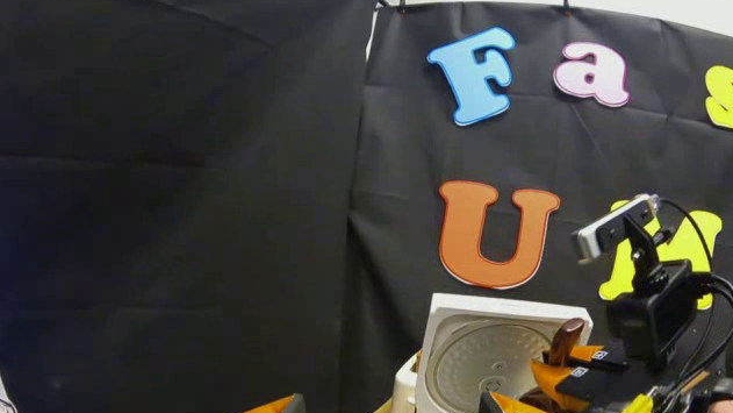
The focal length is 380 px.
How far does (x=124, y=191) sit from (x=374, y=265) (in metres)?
0.648

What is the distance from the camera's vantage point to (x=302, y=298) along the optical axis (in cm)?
87.0

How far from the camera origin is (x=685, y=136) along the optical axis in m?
0.690

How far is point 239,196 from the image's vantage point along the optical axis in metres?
0.745

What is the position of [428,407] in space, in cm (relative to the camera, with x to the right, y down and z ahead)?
(8.1, 32.2, 44.7)

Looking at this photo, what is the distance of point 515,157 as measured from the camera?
888 mm

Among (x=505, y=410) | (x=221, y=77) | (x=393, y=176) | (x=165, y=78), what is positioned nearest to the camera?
(x=505, y=410)

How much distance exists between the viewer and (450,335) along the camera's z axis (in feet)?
1.386

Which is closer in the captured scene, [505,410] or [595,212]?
[505,410]

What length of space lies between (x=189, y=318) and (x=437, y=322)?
1.680ft

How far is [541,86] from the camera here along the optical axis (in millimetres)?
868

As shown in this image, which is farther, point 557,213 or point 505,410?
point 557,213

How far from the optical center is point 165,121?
0.606 meters

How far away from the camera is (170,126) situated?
0.615 meters

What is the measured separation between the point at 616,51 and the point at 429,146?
640mm

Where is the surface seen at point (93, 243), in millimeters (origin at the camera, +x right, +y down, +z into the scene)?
(-479, 59, 514)

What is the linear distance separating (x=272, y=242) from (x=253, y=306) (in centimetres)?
16.7

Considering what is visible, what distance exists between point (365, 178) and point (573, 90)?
62.9 cm

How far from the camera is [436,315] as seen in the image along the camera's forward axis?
0.414 meters

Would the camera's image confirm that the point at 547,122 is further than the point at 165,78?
Yes

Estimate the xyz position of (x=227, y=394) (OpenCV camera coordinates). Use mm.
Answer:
(-330, 470, 695)

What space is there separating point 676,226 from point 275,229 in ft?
3.234

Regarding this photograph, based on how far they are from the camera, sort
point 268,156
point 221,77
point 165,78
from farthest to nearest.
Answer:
point 268,156 → point 221,77 → point 165,78
